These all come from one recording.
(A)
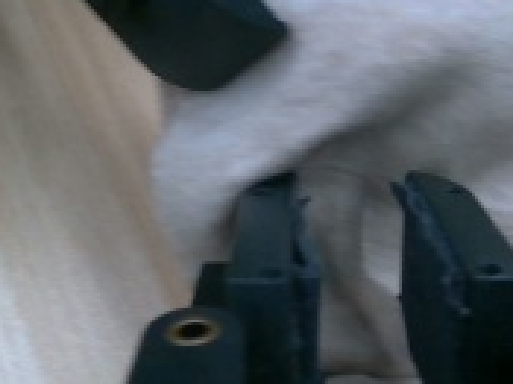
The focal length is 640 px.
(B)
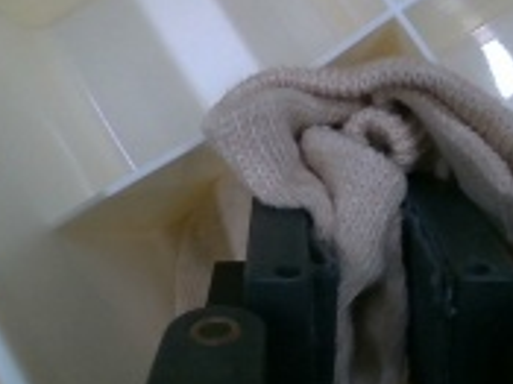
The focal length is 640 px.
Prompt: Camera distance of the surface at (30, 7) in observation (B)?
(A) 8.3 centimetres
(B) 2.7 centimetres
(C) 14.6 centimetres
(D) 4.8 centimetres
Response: C

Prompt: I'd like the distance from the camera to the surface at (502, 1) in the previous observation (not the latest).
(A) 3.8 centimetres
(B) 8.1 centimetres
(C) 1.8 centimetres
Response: B

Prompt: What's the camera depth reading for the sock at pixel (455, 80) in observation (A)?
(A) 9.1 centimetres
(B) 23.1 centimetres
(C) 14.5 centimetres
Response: A

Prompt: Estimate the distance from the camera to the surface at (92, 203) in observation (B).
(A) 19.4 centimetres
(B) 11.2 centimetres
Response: B

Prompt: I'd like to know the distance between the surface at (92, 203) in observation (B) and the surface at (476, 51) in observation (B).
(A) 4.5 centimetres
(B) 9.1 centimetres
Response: B

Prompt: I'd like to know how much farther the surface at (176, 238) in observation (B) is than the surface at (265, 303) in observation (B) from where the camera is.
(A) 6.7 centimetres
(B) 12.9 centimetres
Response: A

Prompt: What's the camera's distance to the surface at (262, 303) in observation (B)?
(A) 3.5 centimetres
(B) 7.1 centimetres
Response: B

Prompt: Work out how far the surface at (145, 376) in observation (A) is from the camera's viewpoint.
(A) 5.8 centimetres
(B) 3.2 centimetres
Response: A

